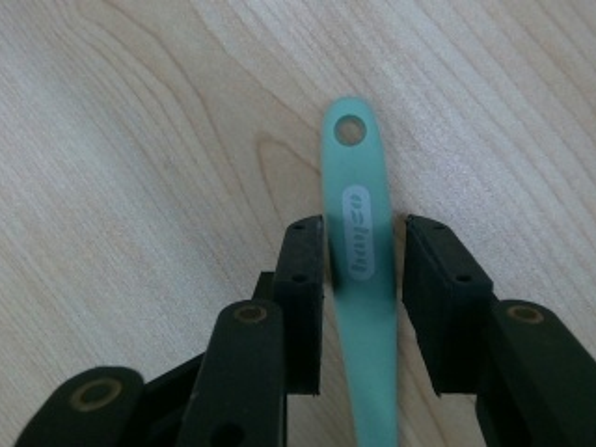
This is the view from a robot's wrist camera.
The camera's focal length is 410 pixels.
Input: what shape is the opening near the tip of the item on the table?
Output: it's a round hole.
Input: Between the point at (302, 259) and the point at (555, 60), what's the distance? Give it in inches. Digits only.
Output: 3.3
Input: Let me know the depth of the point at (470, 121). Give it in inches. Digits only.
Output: 4.1
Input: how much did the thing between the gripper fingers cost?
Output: i can't tell its price from the photo.
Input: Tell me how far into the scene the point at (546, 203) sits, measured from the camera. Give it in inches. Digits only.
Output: 4.1
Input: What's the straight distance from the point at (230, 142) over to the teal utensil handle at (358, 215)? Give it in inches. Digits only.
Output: 1.8
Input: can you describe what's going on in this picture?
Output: a dark two-fingered gripper is positioned around a teal handle lying on a pale wood-grain surface. the handle has a hole near its rounded end and a lighter oval label with raised lettering. nothing else is sitting on the surface in view.
